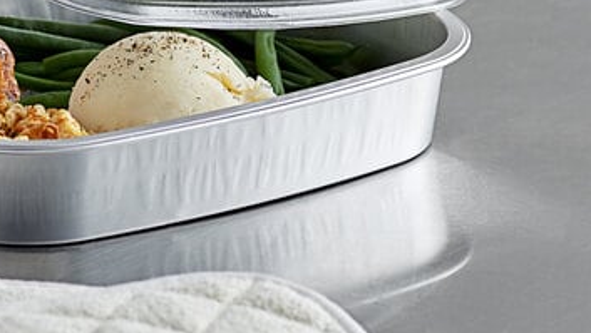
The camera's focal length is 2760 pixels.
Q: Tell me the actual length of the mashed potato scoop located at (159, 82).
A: 6.2 centimetres
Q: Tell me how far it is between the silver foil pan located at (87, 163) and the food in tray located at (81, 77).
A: 8.8 centimetres
